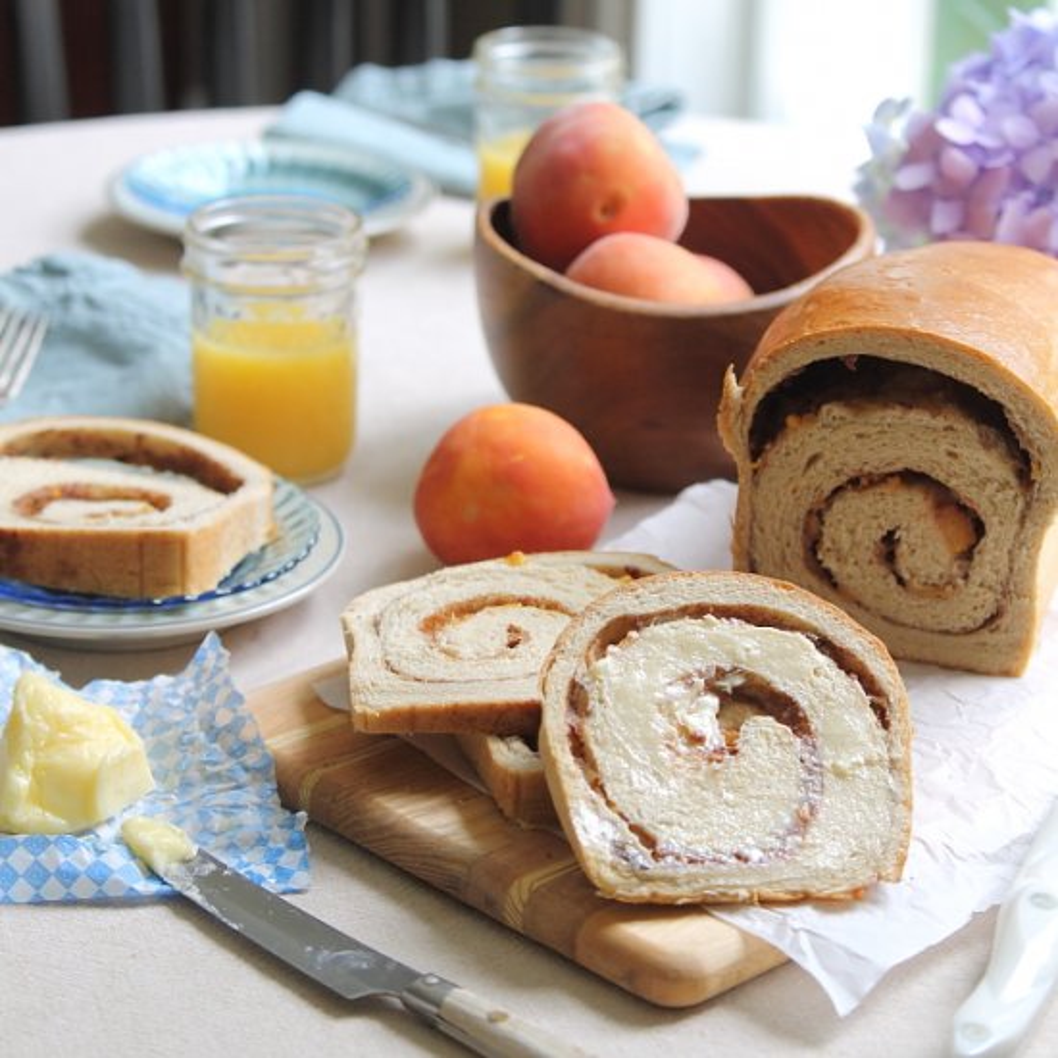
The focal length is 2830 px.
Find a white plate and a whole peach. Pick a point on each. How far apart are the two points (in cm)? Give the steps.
White plate: at (264, 172), depth: about 147.5 cm
Whole peach: at (510, 487), depth: about 106.9 cm
Difference in the image plane: about 21.5 cm
Depth difference = 147.5 - 106.9 = 40.6 cm
Distance = sqrt(difference in the image plane^2 + depth difference^2) = sqrt(21.5^2 + 40.6^2) = 45.9 cm
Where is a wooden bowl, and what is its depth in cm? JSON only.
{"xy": [654, 343], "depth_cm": 111.9}
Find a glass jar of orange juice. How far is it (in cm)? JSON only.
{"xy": [276, 329], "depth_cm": 117.1}
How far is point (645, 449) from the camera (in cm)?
115.2
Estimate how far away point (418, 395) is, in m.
1.264
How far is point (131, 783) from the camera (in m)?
0.937
